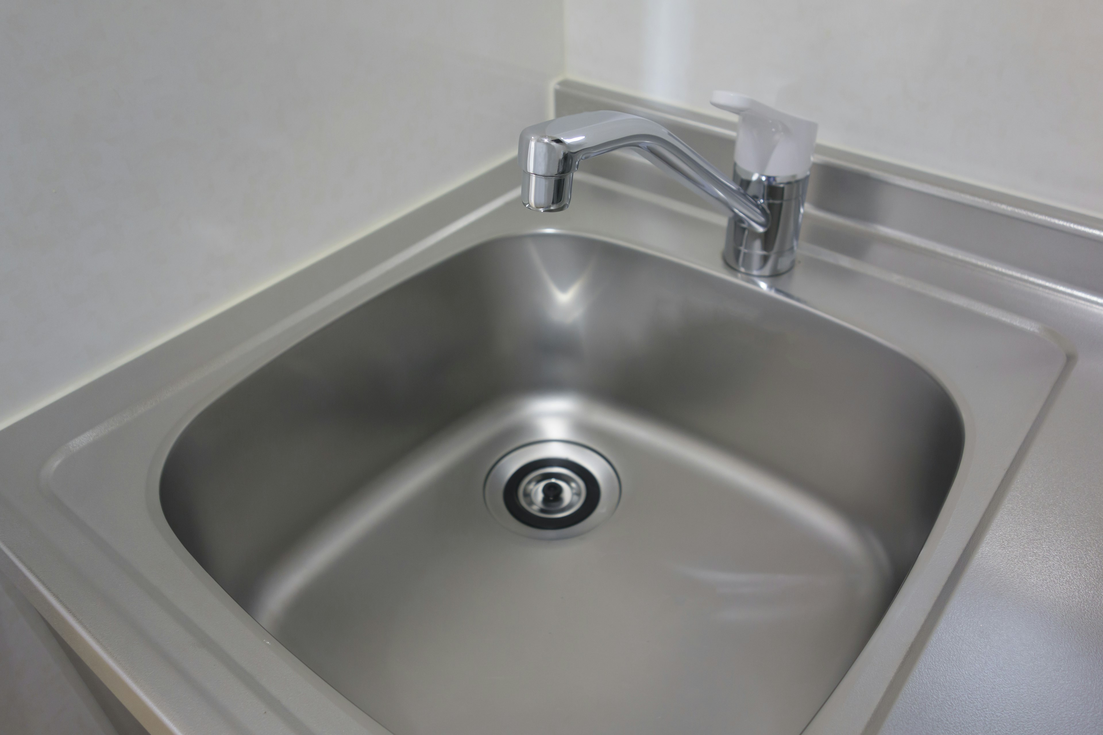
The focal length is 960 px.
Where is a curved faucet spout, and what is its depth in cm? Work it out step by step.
Location: (610, 135)
Edges: (520, 143), (769, 212)
Apparent size = sqrt((769 - 520)^2 + (212 - 143)^2) = 258 px
Physical size ≈ 15.6 cm
Distance from the camera = focal length * physical size / apparent size = 960 * 15.6 / 258 = 58.0 cm
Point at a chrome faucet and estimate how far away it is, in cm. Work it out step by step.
Location: (744, 198)
Edges: (520, 141), (804, 194)
Apparent size = sqrt((804 - 520)^2 + (194 - 141)^2) = 289 px
Physical size ≈ 20.0 cm
Distance from the camera = focal length * physical size / apparent size = 960 * 20.0 / 289 = 66.4 cm
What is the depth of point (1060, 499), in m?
0.570
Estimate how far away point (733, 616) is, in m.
0.682
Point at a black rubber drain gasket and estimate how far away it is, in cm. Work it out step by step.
Location: (551, 521)
Edges: (503, 497), (600, 493)
Apparent size = sqrt((600 - 503)^2 + (497 - 493)^2) = 97 px
Physical size ≈ 7.8 cm
Distance from the camera = focal length * physical size / apparent size = 960 * 7.8 / 97 = 77.2 cm
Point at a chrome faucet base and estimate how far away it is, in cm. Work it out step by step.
Location: (779, 230)
Edges: (752, 274), (782, 177)
Apparent size = sqrt((782 - 752)^2 + (274 - 177)^2) = 102 px
Physical size ≈ 7.6 cm
Distance from the camera = focal length * physical size / apparent size = 960 * 7.6 / 102 = 71.5 cm
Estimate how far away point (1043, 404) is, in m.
0.625
